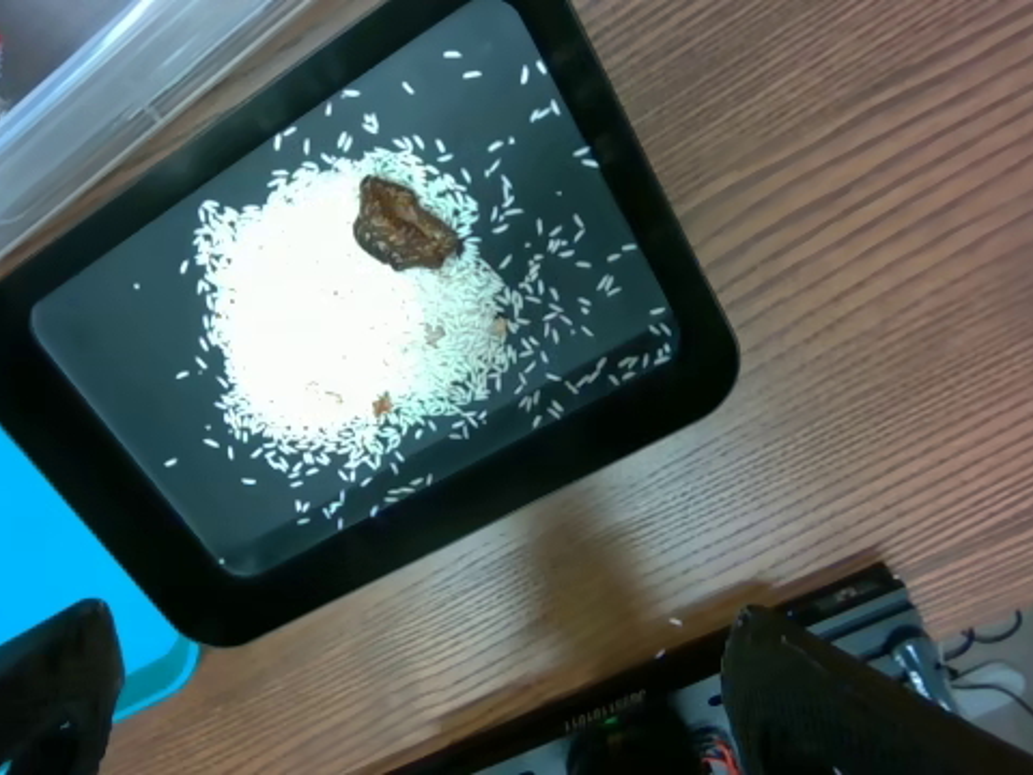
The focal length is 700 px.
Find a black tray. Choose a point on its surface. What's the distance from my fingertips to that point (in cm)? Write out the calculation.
Where the fingertips would meet: pixel (416, 641), depth ≈ 9.5 cm
Black tray: pixel (235, 567), depth ≈ 35.3 cm
Forward = object depth - fingertip depth = 35.3 - 9.5 = 25.8 cm
Right of the fingertips ≈ -9.2 cm
Down from the fingertips ≈ 5.8 cm
Total distance = √(forward² + right² + down²) = √(25.8² + (-9.2)² + 5.8²) = 28.0 cm
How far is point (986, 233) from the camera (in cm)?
27.7
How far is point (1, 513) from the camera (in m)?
0.349
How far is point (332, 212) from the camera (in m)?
0.287
